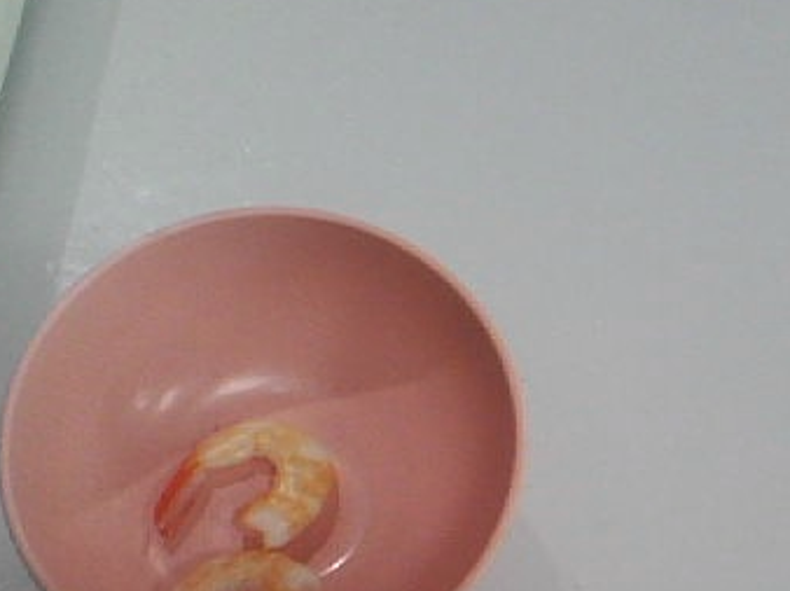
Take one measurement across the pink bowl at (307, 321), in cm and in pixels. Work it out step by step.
Actual span ≈ 13.3 cm
Edge pixels: (1, 449), (520, 449)
Apparent span = 520 - 1 = 519 px
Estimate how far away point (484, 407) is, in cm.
31.2
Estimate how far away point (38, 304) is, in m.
0.38
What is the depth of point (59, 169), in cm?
40.6
